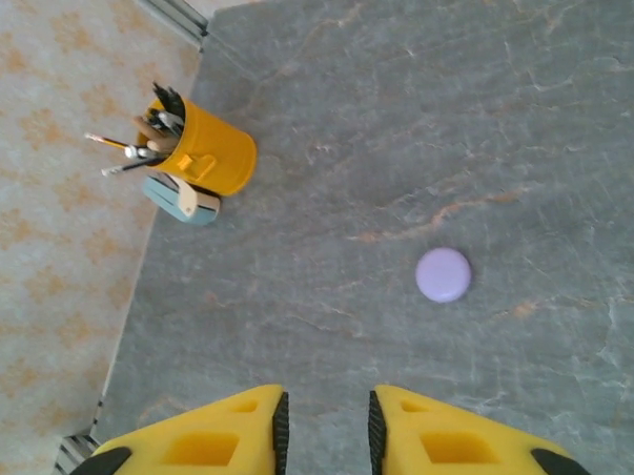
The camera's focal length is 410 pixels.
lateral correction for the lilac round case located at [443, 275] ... right
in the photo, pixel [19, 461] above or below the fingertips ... below
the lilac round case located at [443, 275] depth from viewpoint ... 36.3 centimetres
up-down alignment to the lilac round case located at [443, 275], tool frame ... down 10.8 centimetres
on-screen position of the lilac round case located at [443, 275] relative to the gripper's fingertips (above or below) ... above
